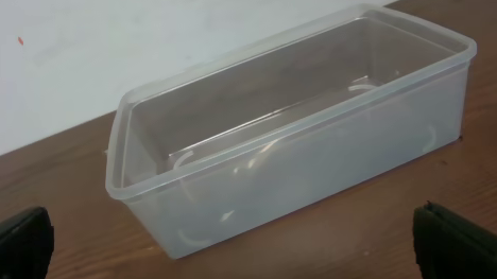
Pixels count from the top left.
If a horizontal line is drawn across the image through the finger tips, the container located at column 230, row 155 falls above it.
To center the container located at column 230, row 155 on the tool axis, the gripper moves 1.1 cm to the left and 7.6 cm down.
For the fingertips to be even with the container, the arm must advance 14.1 cm.
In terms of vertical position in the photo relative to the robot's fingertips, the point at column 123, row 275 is further down.
